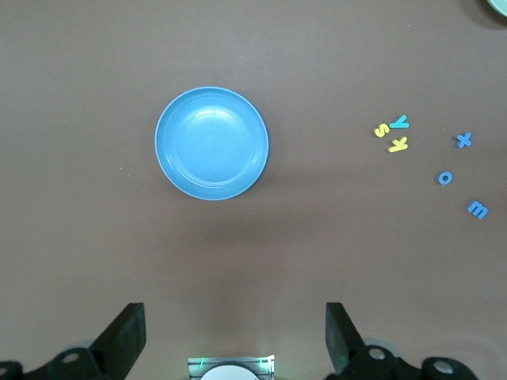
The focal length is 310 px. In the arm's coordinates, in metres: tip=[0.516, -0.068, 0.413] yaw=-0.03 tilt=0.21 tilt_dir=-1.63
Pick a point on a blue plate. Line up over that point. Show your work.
Blue plate: at (211, 144)
Spot straight below the gripper: (251, 160)
Gap right in the image: about -0.070 m
Gap up in the image: about 0.029 m
Image right, in the arm's axes = (cos(yaw), sin(yaw)) = (cos(-0.03), sin(-0.03)) = (1.000, -0.030)
Image up, in the arm's axes = (-sin(yaw), cos(yaw)) = (0.030, 1.000)
Move = gap right * image right + gap up * image up = -0.070 * (1.000, -0.030) + 0.029 * (0.030, 1.000) = (-0.069, 0.031) m
New position = tip + move = (0.516, -0.068) + (-0.069, 0.031) = (0.447, -0.037) m
Length of the move = sqrt((-0.069)^2 + 0.031^2) = 0.076 m
Lined up before the move (within 0.02 m)? 0.076 >= 0.02, so no
